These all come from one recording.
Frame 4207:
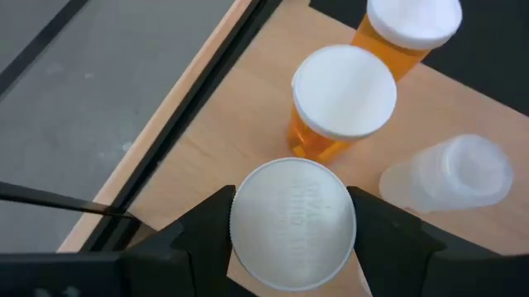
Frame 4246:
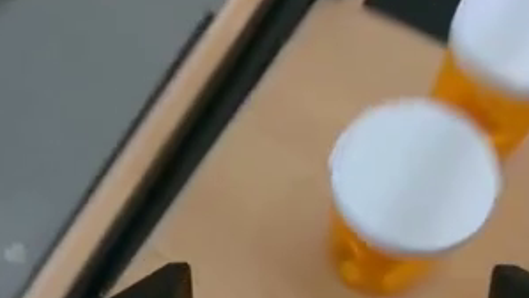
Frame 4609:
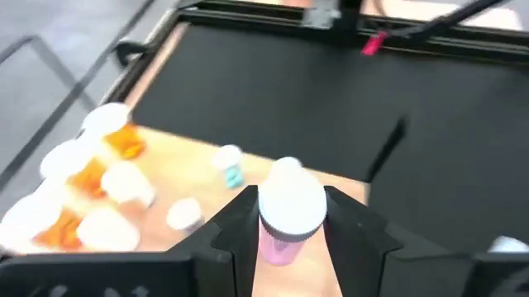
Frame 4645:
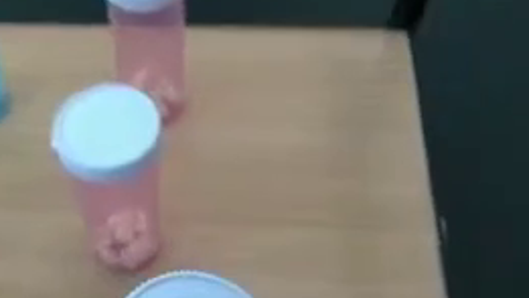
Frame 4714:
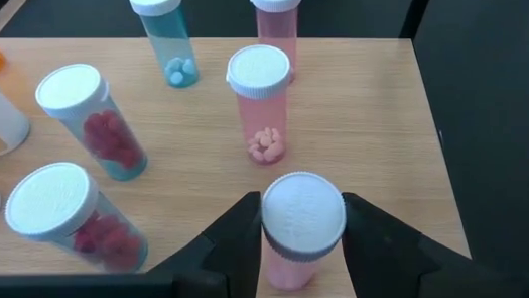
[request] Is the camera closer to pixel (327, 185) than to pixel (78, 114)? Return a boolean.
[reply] true
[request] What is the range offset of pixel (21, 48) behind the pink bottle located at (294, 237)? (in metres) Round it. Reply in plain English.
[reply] About 0.16m.
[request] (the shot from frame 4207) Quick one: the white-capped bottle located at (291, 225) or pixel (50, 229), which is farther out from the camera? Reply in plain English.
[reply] Pixel (50, 229), I'd say.
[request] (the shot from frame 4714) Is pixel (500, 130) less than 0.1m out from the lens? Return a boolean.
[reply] false
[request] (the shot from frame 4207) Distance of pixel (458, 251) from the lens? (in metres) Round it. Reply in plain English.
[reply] Maybe 0.06m.
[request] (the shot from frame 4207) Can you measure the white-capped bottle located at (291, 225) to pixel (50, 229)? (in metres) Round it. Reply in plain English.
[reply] Straight line: 1.00m.
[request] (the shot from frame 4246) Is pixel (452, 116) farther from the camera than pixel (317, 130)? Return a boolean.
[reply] false
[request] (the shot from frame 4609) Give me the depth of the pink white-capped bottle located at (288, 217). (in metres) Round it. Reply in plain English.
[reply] 0.08m, roughly.
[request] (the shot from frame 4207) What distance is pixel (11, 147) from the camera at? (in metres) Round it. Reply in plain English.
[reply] Its depth is about 1.01m.
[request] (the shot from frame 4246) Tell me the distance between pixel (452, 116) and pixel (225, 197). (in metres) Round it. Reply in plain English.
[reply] approx 0.10m
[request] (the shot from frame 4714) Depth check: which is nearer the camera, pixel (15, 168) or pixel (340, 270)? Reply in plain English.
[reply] That would be pixel (340, 270).
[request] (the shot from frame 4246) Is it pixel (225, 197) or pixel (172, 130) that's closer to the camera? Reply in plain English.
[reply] Pixel (225, 197) is closest.
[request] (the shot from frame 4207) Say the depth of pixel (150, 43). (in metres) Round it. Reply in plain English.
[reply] About 1.15m from the camera.
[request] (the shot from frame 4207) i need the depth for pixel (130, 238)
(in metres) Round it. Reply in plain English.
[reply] About 0.19m from the camera.
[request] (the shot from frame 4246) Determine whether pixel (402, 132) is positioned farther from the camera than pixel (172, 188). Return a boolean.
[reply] false
